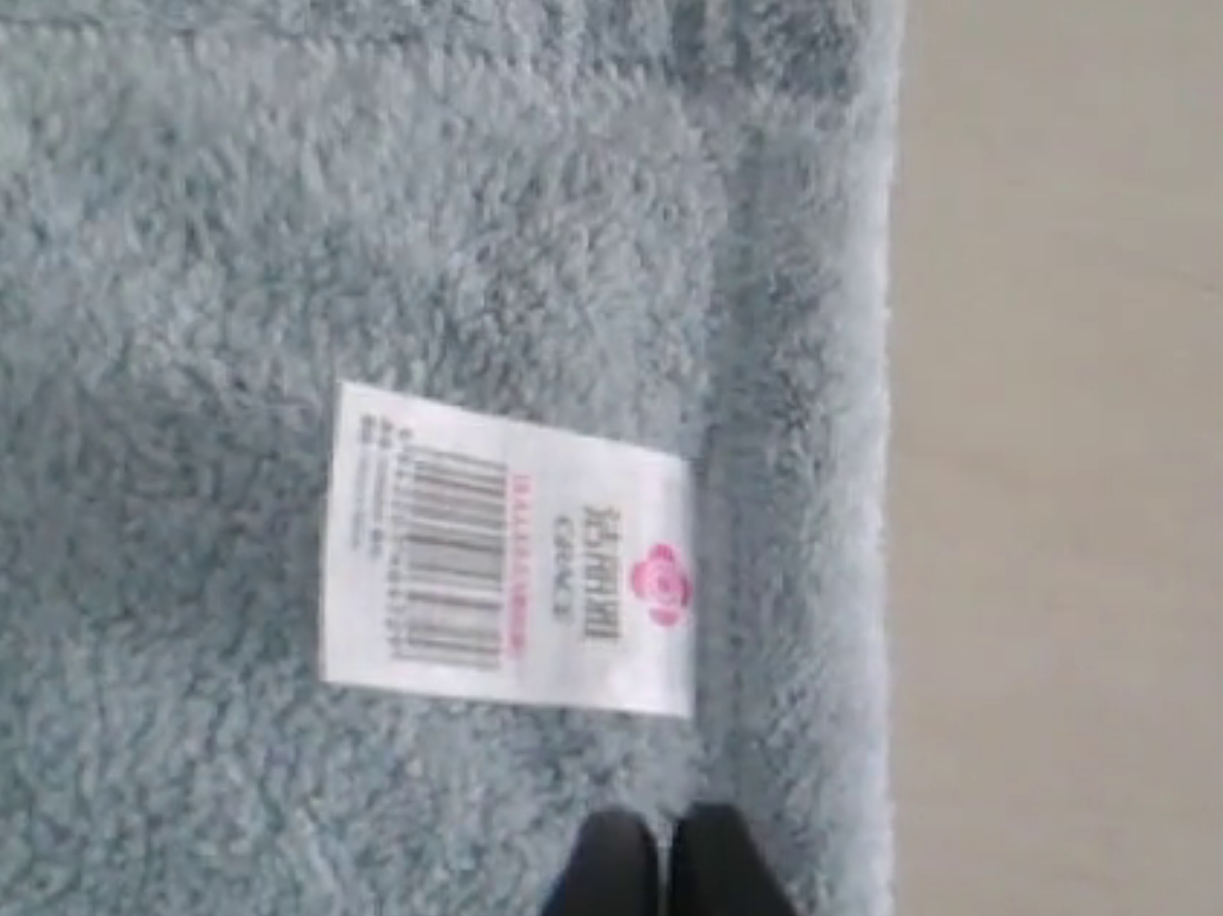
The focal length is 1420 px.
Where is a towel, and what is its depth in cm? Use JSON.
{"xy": [123, 897], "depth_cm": 14.9}
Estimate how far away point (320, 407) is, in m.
0.163
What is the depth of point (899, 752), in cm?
16.4
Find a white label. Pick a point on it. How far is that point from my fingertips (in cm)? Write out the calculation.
Where the fingertips would meet: at (668, 909), depth ≈ 12.0 cm
White label: at (511, 560), depth ≈ 15.3 cm
Ahead = object depth - fingertip depth = 15.3 - 12.0 = 3.3 cm
Right of the fingertips ≈ -1.7 cm
Down from the fingertips ≈ -2.9 cm
Straight-line distance = √(ahead² + right² + down²) = √(3.3² + (-1.7)² + (-2.9)²) = 4.7 cm
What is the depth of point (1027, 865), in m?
0.163
